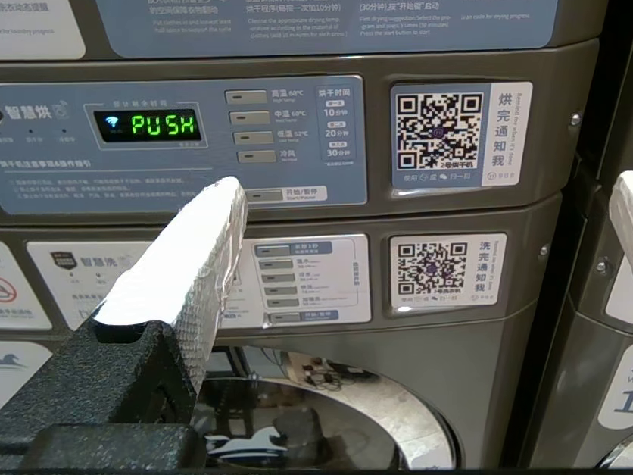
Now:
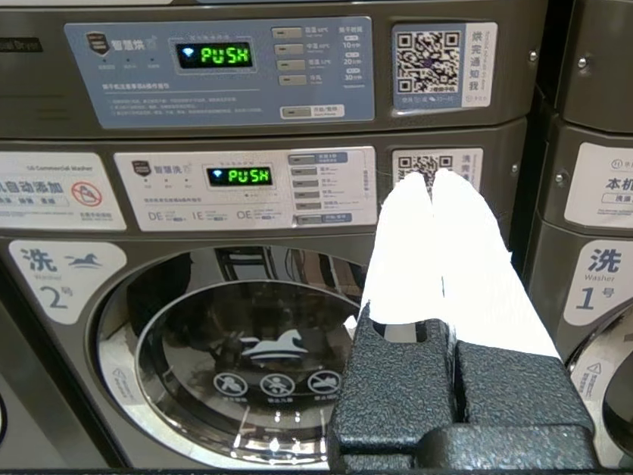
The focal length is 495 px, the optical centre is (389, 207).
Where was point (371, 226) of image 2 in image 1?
[363, 324]
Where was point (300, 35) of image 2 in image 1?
[264, 101]
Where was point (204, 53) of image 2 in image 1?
[134, 122]
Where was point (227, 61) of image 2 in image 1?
[167, 133]
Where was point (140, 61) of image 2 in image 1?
[47, 133]
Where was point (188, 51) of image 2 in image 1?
[112, 120]
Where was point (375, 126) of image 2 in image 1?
[368, 211]
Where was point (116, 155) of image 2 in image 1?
[30, 245]
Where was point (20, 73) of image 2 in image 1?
out of view
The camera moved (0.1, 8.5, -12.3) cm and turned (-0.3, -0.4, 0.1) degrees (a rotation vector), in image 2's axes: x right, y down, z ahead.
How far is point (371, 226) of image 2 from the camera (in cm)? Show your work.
Match in image 1: (363, 324)
Lens distortion: small
Corrected for the turn = (363, 324) rotated by (0.3, 0.4, -0.1) degrees = (367, 321)
Disparity in y = 321 - 226 = 95 px
Pixels from centre = 321 - 207 = 114 px
Depth = (focal length * move down - pixels from centre * move ahead) / disparity = (495 * 8.5 - 114 * (-12.3)) / 95 = (4207.5 - (-1402.2)) / 95 = 5609.7 / 95 = 59.0 cm
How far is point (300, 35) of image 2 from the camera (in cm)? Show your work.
Match in image 1: (264, 101)
Lens distortion: small
Corrected for the turn = (264, 101) rotated by (0.3, 0.4, -0.1) degrees = (267, 99)
Disparity in y = 99 - 35 = 64 px
Pixels from centre = 99 - 207 = -108 px
Depth = (focal length * move down - pixels from centre * move ahead) / disparity = (495 * 8.5 - (-108) * (-12.3)) / 64 = (4207.5 - 1328.4) / 64 = 2879.1 / 64 = 45.0 cm
